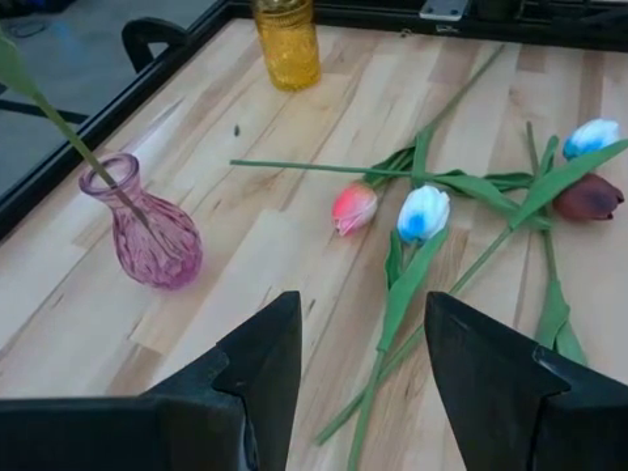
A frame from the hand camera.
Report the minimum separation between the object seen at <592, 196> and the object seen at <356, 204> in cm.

13.5

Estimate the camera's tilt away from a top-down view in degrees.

39

